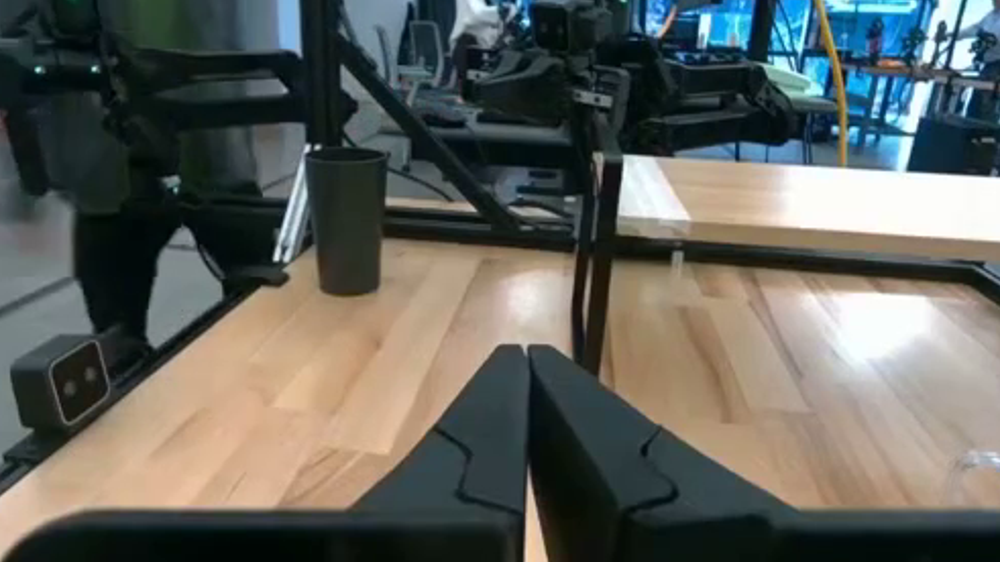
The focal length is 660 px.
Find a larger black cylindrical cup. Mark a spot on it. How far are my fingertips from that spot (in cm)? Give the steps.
Where the fingertips would meet: at (534, 368), depth ≈ 10.9 cm
Larger black cylindrical cup: at (345, 170), depth ≈ 58.2 cm
Forward = object depth − fingertip depth = 58.2 − 10.9 = 47.3 cm
Right of the fingertips ≈ -12.1 cm
Down from the fingertips ≈ -9.4 cm
Total distance = √(forward² + right² + down²) = √(47.3² + (-12.1)² + (-9.4)²) = 49.7 cm
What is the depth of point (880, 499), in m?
0.38
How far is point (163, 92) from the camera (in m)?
0.81
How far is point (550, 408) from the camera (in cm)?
8.3
